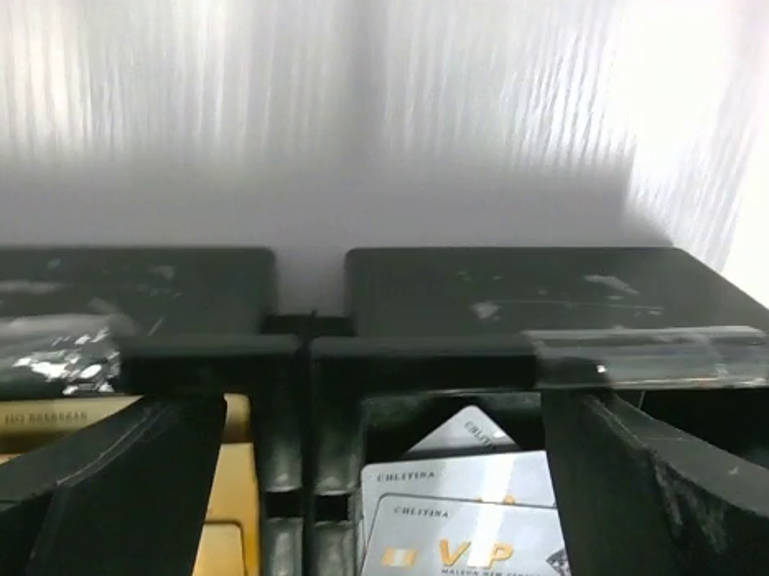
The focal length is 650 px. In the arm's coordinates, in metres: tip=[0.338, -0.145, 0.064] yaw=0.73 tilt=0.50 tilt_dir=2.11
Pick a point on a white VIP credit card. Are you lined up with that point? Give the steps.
White VIP credit card: pixel (445, 558)
Going straight down, the gripper lands at: (364, 300)
Error right in the picture ~ 0.019 m
Error up in the picture ~ -0.066 m
Picture right, in the arm's axes = (cos(yaw), sin(yaw)) = (cos(0.73), sin(0.73)) = (0.745, 0.667)
Picture up, in the arm's axes = (-sin(yaw), cos(yaw)) = (-0.667, 0.745)
Move = error right * picture right + error up * picture up = 0.019 * (0.745, 0.667) + (-0.066) * (-0.667, 0.745) = (0.058, -0.036) m
New position = tip + move = (0.338, -0.145) + (0.058, -0.036) = (0.396, -0.181) m
Distance to move = sqrt(0.058**2 + (-0.036)**2) = 0.068 m
Lined up (within 0.02 m)? 0.068 >= 0.02, so no
